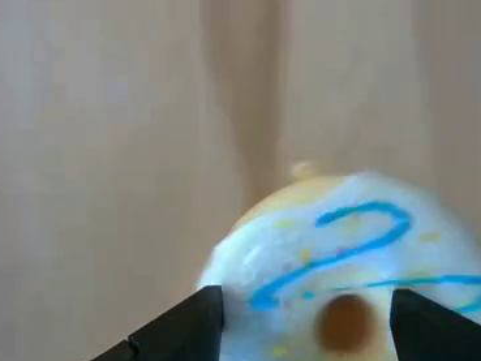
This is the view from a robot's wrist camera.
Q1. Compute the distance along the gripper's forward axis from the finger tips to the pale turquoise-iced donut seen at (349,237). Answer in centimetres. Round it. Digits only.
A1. 1

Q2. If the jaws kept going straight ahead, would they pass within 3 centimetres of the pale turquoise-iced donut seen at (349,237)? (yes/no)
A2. Yes

